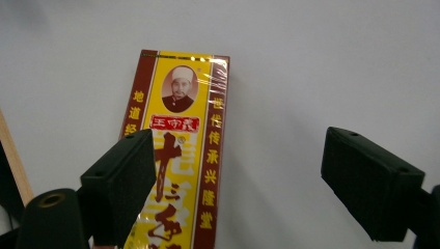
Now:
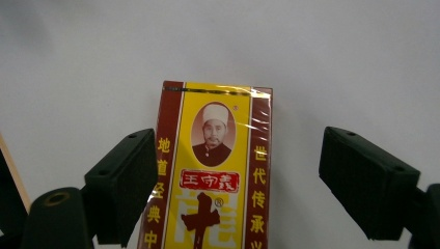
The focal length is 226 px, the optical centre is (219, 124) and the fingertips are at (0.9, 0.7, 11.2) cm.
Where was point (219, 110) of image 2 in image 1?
[185, 71]
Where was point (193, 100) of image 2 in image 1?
[165, 63]
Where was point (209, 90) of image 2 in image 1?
[178, 57]
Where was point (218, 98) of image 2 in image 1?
[185, 62]
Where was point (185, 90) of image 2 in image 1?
[158, 56]
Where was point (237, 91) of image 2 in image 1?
[201, 58]
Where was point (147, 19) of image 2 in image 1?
[133, 11]
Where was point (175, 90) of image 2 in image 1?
[151, 56]
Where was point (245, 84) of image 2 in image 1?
[208, 53]
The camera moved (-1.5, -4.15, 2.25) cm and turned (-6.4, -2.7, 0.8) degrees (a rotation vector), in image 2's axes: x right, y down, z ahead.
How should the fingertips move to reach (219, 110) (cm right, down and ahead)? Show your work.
In image 1: (185, 71)
Lens distortion: small
With the camera's turn undone = (185, 71) rotated by (6.4, 2.7, -0.8) degrees = (194, 44)
Shift in y = 44 − 110 = -66 px
Pixels from centre = 44 − 124 = -80 px
Depth = (focal length × move down − pixels from centre × move ahead) ÷ shift = (226 × (-4.15) − (-80) × 2.25) ÷ (-66) = (-937.9 − (-180)) ÷ (-66) = -757.9 ÷ (-66) = 11.5 cm
Right of the camera = (x − centre x) × depth ÷ focal length = (219 − 219) × 11.5 ÷ 226 = 0.0 cm
Down from the camera = (y − centre y) × depth ÷ focal length = (110 − 124) × 11.5 ÷ 226 = -0.7 cm
Offset = (right, down, depth) − fingertips = (0.0, -0.7, 11.5) − (0.9, 0.7, 11.2) = (-0.9, -1.4, 0.3) cm
Is that point where the fingertips would close? maybe
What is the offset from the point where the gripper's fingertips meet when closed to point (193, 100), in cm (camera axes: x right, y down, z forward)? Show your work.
In image 1: (165, 63)
Lens distortion: small
With the camera's turn undone = (165, 63) rotated by (6.4, 2.7, -0.8) degrees = (173, 36)
Shift in y = 36 − 100 = -64 px
Pixels from centre = 36 − 124 = -88 px
Depth = (focal length × move down − pixels from centre × move ahead) ÷ shift = (226 × (-4.15) − (-88) × 2.25) ÷ (-64) = (-937.9 − (-198)) ÷ (-64) = -739.9 ÷ (-64) = 11.6 cm
Right of the camera = (x − centre x) × depth ÷ focal length = (193 − 219) × 11.6 ÷ 226 = -1.3 cm
Down from the camera = (y − centre y) × depth ÷ focal length = (100 − 124) × 11.6 ÷ 226 = -1.2 cm
Offset = (right, down, depth) − fingertips = (-1.3, -1.2, 11.6) − (0.9, 0.7, 11.2) = (-2.2, -1.9, 0.4) cm
Is that point where the fingertips would close? maybe
